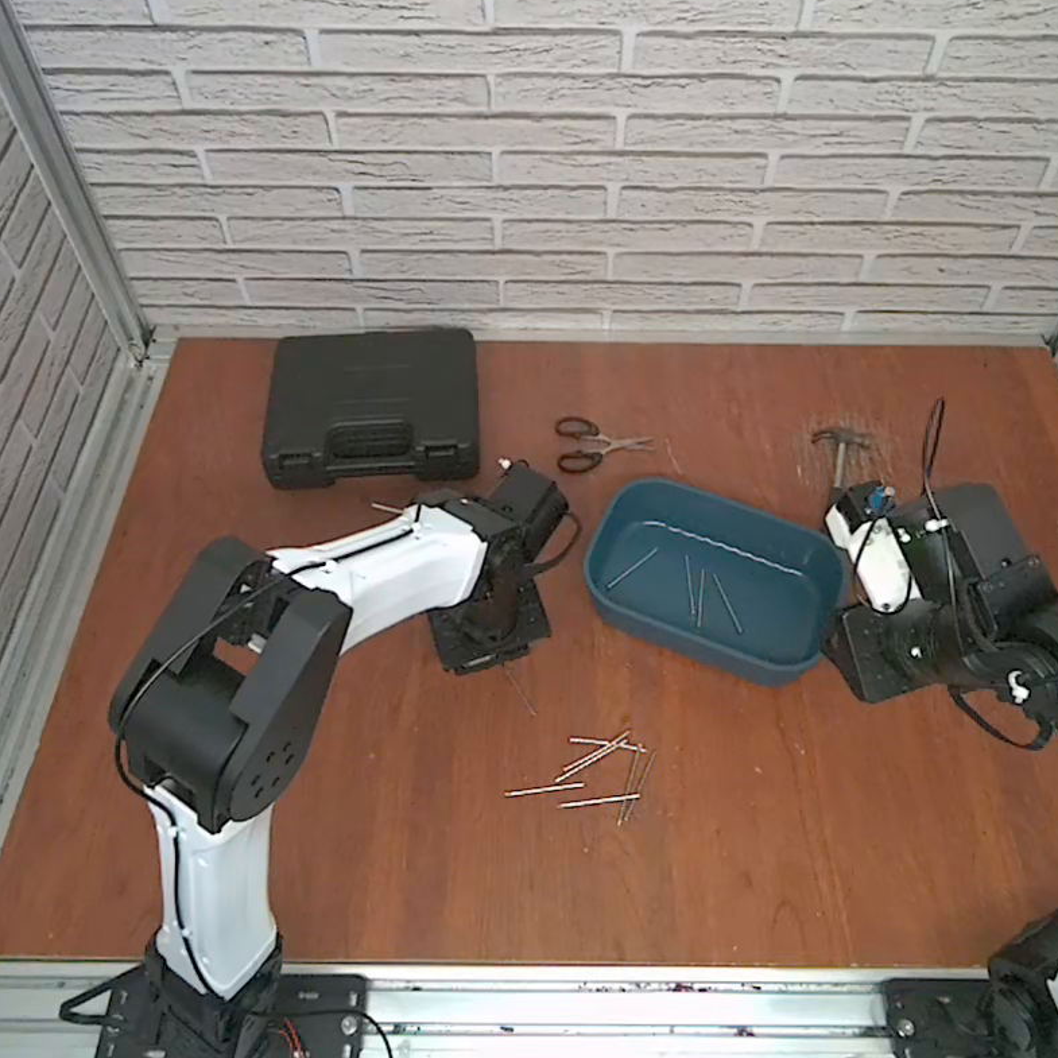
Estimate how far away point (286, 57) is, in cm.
98.1
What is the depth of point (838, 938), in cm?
80.5
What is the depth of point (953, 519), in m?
0.578
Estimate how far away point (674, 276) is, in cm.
120.7
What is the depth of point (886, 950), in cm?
79.8
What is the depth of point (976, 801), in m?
0.878
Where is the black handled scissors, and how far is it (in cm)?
(580, 427), 114.1 cm
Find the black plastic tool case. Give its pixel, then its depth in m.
(391, 400), 1.106 m
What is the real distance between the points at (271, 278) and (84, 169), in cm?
23.5
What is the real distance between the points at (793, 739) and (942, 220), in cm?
62.2
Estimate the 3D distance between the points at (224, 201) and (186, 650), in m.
0.729
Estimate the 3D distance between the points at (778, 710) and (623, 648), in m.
0.158
